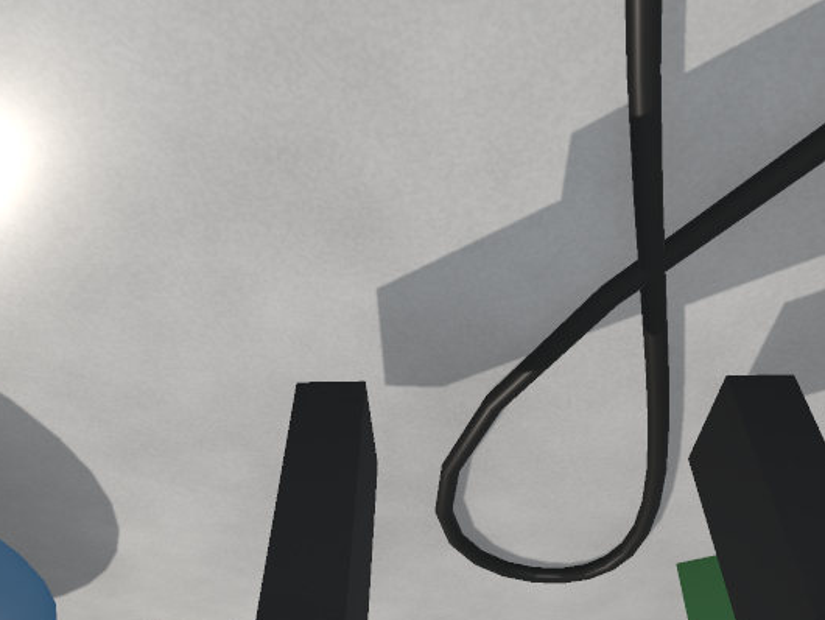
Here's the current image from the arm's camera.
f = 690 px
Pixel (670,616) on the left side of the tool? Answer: no
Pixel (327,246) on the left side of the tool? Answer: yes
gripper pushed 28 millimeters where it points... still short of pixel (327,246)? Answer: no
